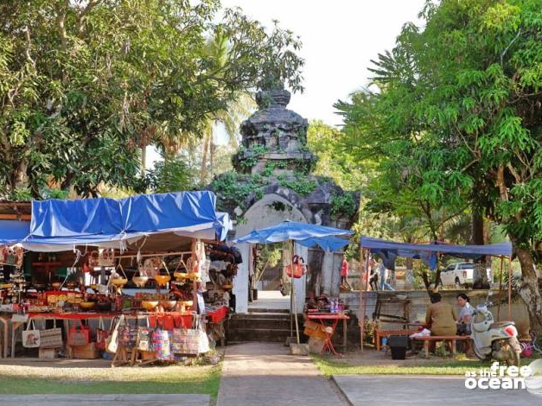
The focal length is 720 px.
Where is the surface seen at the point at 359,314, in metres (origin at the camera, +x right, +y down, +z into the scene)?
(1.89, 2.40, 15.44)

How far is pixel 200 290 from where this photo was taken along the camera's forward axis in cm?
1209

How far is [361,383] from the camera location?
369 inches

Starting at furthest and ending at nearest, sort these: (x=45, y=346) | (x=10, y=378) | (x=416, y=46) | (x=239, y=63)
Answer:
(x=239, y=63), (x=416, y=46), (x=45, y=346), (x=10, y=378)

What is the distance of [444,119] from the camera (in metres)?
12.8

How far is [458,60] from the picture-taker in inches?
524

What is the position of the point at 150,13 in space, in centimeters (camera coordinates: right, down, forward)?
(-266, -420, 1591)

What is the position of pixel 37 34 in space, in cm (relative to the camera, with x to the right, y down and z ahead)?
(-511, -368, 1572)

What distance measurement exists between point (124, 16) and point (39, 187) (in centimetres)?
436

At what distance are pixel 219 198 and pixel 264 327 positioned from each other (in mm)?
2992

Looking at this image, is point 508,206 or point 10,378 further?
point 508,206

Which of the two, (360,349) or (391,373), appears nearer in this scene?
(391,373)

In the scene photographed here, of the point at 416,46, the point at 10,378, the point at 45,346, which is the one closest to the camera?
the point at 10,378

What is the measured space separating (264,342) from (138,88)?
633 centimetres

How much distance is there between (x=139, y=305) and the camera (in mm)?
12619

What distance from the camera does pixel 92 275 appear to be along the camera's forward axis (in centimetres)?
1654

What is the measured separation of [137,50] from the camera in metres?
16.2

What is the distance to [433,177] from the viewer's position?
13.2m

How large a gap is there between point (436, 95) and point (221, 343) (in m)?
6.27

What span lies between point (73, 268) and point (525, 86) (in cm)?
1016

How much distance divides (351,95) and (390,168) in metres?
5.97

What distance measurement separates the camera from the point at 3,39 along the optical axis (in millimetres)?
14593
